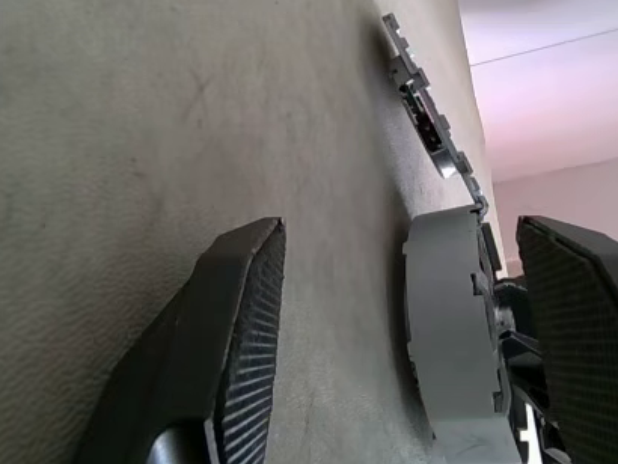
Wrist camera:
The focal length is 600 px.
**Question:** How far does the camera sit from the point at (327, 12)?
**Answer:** 18.8 cm.

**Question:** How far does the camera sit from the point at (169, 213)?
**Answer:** 9.5 cm.

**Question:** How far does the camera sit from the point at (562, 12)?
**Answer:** 79.7 cm.

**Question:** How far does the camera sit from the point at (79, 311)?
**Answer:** 7.6 cm.

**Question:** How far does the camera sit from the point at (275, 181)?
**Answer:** 13.1 cm.

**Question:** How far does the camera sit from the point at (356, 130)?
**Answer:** 19.6 cm.

